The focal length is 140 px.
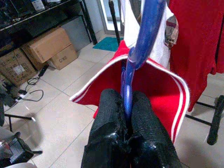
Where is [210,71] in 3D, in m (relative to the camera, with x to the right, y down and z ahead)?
(0.453, -0.051, 0.649)

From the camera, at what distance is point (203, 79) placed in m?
0.71

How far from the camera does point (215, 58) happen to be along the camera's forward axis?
616 millimetres

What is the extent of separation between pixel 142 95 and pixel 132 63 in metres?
0.02

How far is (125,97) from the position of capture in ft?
0.25

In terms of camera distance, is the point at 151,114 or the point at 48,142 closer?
the point at 151,114

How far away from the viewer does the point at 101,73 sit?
0.10m

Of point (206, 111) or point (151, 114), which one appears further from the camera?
point (206, 111)

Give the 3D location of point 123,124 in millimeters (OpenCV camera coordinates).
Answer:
(5, 19, 62)

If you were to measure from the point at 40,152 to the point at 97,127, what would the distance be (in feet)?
3.95

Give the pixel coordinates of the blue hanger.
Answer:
(142,42)

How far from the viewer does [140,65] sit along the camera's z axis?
0.212 ft

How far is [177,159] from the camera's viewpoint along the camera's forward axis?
0.06 meters

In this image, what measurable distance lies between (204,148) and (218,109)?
0.908 ft

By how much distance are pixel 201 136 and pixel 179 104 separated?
0.98m

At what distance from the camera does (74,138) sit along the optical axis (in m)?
1.05

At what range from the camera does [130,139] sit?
61 mm
